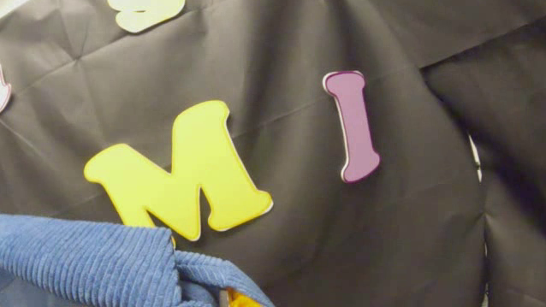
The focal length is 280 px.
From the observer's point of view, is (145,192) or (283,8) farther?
(283,8)

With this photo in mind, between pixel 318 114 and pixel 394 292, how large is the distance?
24.38 inches

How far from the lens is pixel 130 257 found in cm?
10.4

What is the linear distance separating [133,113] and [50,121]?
0.216m

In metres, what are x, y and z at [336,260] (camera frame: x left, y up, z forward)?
(-0.170, -0.289, 0.617)

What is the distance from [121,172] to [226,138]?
0.751 ft

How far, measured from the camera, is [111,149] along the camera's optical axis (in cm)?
49.1

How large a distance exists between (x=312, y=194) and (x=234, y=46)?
413 millimetres

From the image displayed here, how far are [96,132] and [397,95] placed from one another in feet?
2.370

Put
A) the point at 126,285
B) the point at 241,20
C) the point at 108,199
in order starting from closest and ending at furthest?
the point at 126,285, the point at 108,199, the point at 241,20

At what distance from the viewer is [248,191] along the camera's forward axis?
546mm

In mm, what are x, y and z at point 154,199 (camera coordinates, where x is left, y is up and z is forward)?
(234, -103, 498)

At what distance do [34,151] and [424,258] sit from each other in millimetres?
1107

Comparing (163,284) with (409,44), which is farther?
(409,44)

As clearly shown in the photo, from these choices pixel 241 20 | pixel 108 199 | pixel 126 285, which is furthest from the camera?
pixel 241 20

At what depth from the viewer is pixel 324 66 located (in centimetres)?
62.0

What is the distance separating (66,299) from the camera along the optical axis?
0.083 metres

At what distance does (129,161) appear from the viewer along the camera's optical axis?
0.495m

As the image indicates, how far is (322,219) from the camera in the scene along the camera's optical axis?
23.49 inches

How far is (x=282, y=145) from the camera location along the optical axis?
0.579 meters

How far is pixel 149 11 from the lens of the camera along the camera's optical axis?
1.809 feet

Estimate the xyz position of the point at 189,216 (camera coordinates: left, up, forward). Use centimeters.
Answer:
(16.4, -14.3, 51.3)

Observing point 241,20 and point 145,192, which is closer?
point 145,192
